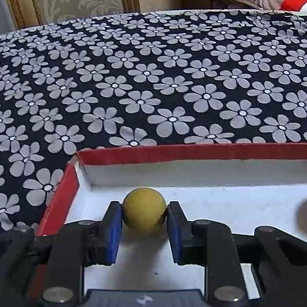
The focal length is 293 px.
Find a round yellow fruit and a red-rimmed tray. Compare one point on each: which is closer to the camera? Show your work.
Round yellow fruit: at (144, 211), depth ≈ 14.5 cm
Red-rimmed tray: at (225, 152), depth ≈ 17.1 cm
Depths: 14.5 < 17.1
Closer: round yellow fruit
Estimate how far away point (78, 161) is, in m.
0.178
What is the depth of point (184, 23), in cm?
40.5
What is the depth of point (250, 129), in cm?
23.4
